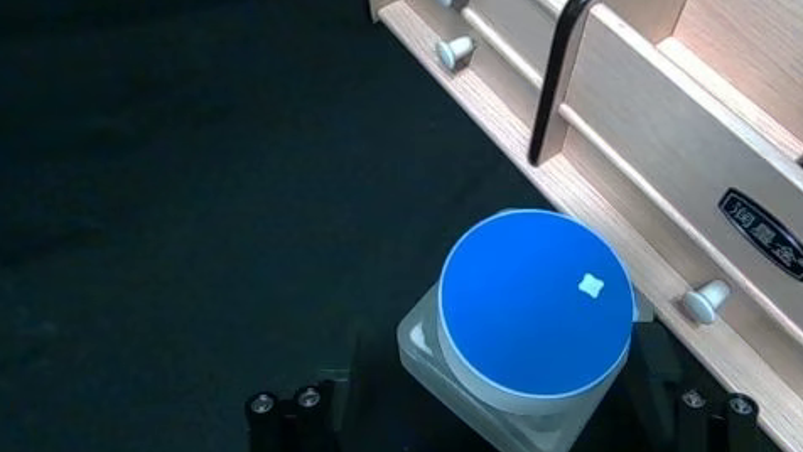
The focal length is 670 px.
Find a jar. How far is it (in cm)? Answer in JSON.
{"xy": [535, 336], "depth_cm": 17.6}
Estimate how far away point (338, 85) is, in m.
0.290
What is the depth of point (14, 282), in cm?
23.4
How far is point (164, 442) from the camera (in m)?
0.206
